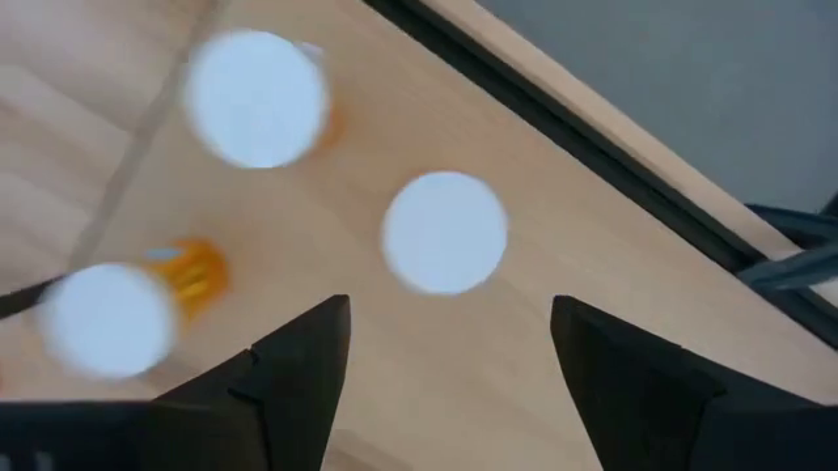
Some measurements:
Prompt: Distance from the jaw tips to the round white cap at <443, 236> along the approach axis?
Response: About 0.056 m.

